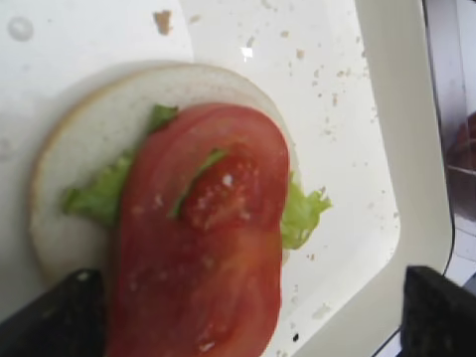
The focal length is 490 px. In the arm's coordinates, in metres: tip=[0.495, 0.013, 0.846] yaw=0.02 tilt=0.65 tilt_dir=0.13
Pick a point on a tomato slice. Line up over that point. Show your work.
Tomato slice: at (202, 262)
Spot straight below the gripper: (198, 264)
Error right in the picture: about 0.002 m
Error up in the picture: about 0.000 m
Picture right, in the arm's axes = (cos(yaw), sin(yaw)) = (cos(0.02), sin(0.02)) = (1.000, 0.020)
Picture up, in the arm's axes = (-sin(yaw), cos(yaw)) = (-0.020, 1.000)
Move = error right * picture right + error up * picture up = 0.002 * (1.000, 0.020) + 0.000 * (-0.020, 1.000) = (0.002, 0.000) m
New position = tip + move = (0.495, 0.013) + (0.002, 0.000) = (0.497, 0.013) m
Distance to move = sqrt(0.002^2 + 0.000^2) = 0.002 m
Lined up already (within 0.02 m)? 0.002 < 0.02, so yes
